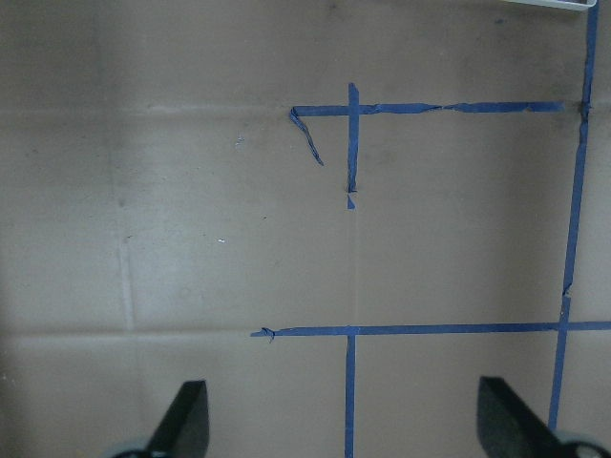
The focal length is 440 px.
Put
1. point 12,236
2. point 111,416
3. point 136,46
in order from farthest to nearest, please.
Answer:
point 111,416
point 12,236
point 136,46

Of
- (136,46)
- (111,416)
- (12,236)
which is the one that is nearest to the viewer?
(136,46)

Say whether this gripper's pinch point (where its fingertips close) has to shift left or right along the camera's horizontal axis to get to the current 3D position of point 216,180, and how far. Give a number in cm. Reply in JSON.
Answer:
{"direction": "left", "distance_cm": 10.8}

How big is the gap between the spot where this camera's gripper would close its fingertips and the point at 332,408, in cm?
39.1

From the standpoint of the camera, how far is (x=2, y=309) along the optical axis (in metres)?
0.492

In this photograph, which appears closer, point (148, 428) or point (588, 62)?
point (588, 62)

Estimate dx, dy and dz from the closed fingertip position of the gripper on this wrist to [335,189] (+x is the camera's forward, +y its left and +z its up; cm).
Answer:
(30.9, -1.8, 10.0)

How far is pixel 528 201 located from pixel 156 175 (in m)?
0.395

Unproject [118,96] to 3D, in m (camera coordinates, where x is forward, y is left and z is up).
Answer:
(0.449, 0.191, 0.134)

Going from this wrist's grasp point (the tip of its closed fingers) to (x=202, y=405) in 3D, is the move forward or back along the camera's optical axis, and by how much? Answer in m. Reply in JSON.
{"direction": "back", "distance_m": 0.020}

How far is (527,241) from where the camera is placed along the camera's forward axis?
0.482 meters

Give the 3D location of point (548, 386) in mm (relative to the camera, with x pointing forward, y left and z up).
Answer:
(516, -281, -184)

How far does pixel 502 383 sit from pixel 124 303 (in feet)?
1.452

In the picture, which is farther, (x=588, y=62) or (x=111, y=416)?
(x=111, y=416)

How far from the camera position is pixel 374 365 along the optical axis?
50.9 cm

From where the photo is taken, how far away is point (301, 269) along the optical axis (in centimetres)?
48.6

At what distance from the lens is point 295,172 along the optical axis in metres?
0.466

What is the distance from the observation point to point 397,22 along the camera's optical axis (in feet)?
1.437

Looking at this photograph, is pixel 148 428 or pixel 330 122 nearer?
pixel 330 122

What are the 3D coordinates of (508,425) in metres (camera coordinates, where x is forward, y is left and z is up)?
(0.123, -0.056, -0.054)

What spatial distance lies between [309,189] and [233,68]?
0.144m

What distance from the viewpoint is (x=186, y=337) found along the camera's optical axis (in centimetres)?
50.1

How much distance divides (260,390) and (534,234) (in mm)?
353

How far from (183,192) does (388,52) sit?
25.3 centimetres

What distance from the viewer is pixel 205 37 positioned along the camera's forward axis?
0.439 m

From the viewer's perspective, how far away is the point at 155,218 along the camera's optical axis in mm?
473

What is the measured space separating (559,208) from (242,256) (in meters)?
0.346
